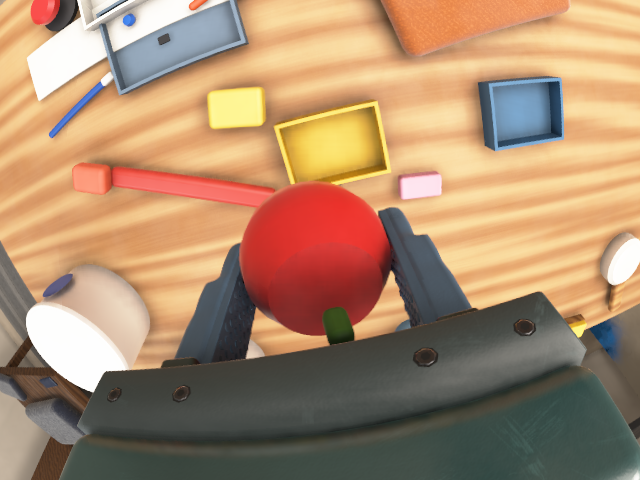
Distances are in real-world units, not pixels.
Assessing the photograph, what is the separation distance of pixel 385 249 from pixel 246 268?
50 millimetres

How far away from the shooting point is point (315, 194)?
114mm

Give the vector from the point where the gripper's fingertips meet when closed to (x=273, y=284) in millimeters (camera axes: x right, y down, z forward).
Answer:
(-14, 13, -47)

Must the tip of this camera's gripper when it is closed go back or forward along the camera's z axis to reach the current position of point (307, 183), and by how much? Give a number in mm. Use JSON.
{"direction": "back", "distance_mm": 28}

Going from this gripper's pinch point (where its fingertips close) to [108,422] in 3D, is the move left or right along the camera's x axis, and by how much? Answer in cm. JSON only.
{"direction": "left", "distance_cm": 4.6}

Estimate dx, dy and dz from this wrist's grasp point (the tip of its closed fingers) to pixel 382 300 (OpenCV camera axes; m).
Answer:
(0.093, 0.087, 0.322)

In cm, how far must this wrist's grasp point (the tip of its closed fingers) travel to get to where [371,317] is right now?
36.5

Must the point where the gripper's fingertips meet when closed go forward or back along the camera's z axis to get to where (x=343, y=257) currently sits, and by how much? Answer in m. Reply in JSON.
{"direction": "back", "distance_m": 0.047}

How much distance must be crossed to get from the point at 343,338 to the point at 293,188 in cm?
5.8

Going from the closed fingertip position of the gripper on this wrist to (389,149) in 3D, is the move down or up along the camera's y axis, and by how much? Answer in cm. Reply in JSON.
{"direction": "up", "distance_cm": 10.7}

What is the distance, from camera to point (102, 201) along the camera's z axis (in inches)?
15.35

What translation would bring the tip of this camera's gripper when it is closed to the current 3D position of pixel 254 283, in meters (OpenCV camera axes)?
(-0.021, 0.013, -0.040)

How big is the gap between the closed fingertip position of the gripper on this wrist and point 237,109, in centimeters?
23.1

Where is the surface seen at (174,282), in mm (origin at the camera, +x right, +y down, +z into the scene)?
(-214, 63, 454)

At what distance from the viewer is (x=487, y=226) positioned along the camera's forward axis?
420 mm

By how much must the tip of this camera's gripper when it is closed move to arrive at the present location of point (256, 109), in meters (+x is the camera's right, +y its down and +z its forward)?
(-0.064, -0.136, 0.166)

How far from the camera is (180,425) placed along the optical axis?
0.054m

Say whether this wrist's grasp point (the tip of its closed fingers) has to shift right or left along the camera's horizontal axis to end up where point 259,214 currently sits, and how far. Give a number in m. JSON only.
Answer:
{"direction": "left", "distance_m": 0.020}

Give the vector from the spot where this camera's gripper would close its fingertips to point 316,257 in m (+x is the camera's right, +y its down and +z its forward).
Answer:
(0.000, 0.004, -0.049)

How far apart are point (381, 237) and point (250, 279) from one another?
0.048 metres
